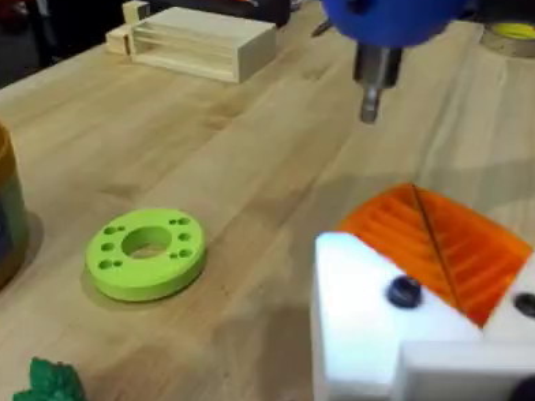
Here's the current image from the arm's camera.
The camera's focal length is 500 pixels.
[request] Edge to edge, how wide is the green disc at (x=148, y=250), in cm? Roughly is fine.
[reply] Something like 9 centimetres.
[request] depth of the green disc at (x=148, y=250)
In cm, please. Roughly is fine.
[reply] It's roughly 40 centimetres from the lens.
